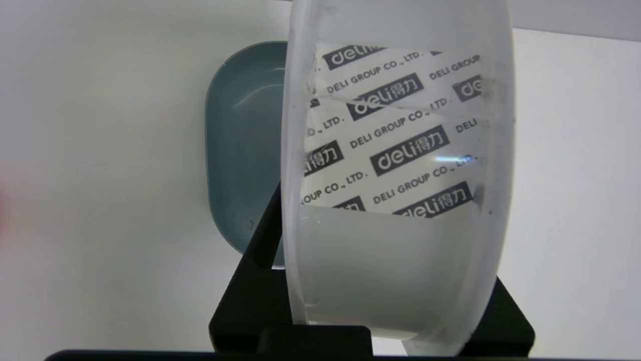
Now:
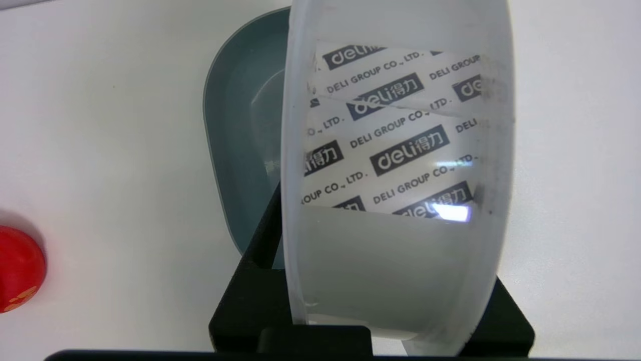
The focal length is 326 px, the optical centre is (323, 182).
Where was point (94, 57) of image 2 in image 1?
[88, 35]
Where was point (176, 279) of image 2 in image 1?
[133, 251]
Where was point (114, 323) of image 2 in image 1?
[54, 291]
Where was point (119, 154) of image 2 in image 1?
[96, 127]
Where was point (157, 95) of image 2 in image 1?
[146, 82]
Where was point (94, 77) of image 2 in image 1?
[83, 53]
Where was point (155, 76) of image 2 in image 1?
[147, 66]
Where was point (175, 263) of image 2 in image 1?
[134, 237]
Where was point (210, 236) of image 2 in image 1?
[174, 214]
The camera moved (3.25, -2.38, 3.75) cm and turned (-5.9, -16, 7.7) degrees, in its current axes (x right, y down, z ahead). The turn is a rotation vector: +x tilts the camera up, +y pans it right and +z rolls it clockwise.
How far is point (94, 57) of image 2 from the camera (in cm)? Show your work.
Same point in image 1: (88, 35)
Lens distortion: small
Corrected for the turn = (88, 35) rotated by (5.9, 16, -7.7) degrees = (182, 43)
Disparity in x = 182 - 94 = 88 px
Pixels from centre = 182 - 323 = -141 px
Depth = (focal length × move right - pixels from centre × move ahead) / disparity = (326 × 3.25 - (-141) × 3.75) / 88 = (1059.5 - (-528.75)) / 88 = 1588.25 / 88 = 18.0 cm
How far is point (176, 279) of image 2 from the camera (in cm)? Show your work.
Same point in image 1: (133, 251)
Lens distortion: small
Corrected for the turn = (133, 251) rotated by (5.9, 16, -7.7) degrees = (249, 227)
Disparity in x = 249 - 176 = 73 px
Pixels from centre = 249 - 323 = -74 px
Depth = (focal length × move right - pixels from centre × move ahead) / disparity = (326 × 3.25 - (-74) × 3.75) / 73 = (1059.5 - (-277.5)) / 73 = 1337 / 73 = 18.3 cm
